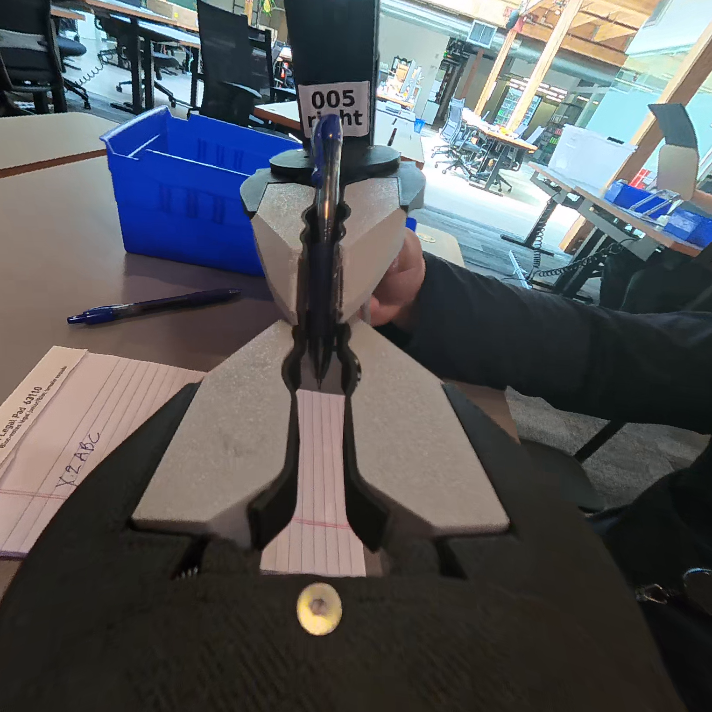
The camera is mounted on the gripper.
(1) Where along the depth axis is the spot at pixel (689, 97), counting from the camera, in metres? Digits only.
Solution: 3.370
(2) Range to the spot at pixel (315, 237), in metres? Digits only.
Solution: 0.150
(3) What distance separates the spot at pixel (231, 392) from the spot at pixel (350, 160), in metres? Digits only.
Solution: 0.156
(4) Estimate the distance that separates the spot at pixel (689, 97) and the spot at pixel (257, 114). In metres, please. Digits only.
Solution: 3.876
